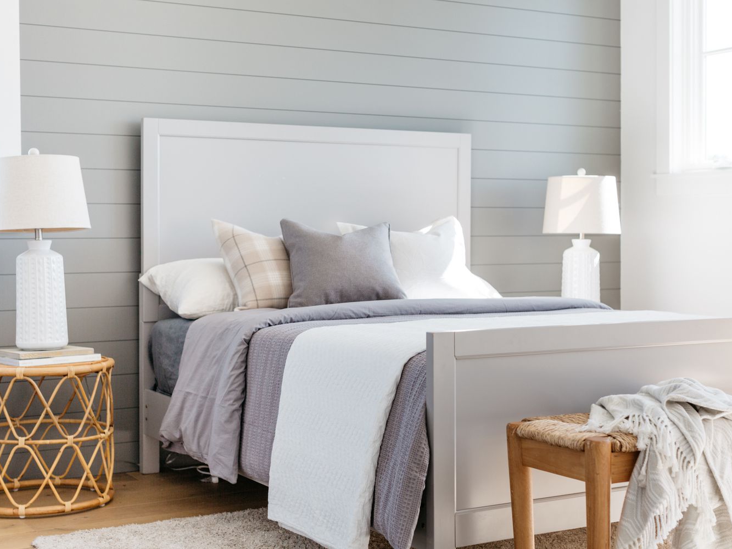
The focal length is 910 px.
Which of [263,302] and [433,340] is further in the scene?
[263,302]

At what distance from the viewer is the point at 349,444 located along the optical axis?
6.82ft

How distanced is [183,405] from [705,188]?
2.56 meters

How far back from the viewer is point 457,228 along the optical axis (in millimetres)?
3767

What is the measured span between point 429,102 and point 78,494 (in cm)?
224

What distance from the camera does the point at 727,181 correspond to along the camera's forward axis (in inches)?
157

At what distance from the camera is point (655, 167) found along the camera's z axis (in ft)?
14.4

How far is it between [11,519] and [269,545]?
0.91 m

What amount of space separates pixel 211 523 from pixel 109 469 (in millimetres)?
499

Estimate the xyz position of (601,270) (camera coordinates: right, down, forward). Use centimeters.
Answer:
(118, -2, 455)

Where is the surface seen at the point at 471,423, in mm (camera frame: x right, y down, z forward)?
(233, 329, 2012)

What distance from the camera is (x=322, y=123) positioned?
3.90 metres

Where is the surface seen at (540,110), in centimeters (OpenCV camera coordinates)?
(84, -79, 439)

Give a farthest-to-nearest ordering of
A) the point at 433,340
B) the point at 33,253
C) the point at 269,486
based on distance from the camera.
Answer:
the point at 33,253 > the point at 269,486 > the point at 433,340

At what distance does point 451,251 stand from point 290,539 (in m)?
1.41

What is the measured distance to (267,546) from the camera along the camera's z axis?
2.52m

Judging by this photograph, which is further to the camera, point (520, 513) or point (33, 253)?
point (33, 253)

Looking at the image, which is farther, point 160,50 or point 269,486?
point 160,50

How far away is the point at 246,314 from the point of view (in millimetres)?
2882

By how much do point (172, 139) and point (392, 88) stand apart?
1056 mm

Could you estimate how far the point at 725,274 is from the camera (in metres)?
4.04

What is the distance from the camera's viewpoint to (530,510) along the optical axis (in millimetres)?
1960

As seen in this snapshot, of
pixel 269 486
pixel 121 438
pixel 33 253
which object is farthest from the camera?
pixel 121 438
